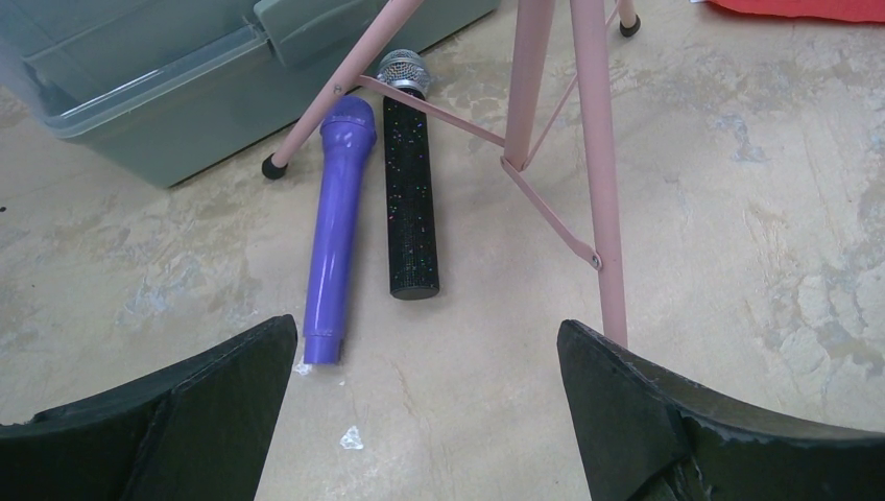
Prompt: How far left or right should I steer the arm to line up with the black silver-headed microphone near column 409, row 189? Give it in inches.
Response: 1.0 inches left

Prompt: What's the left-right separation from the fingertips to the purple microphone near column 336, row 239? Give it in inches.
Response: 3.2 inches left

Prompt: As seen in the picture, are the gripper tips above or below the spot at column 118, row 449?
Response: above

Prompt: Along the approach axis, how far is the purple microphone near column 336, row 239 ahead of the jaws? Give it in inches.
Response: 6.6 inches

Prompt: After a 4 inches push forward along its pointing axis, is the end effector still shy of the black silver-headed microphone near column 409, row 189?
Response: yes

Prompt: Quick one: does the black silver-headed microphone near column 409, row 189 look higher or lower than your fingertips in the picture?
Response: higher

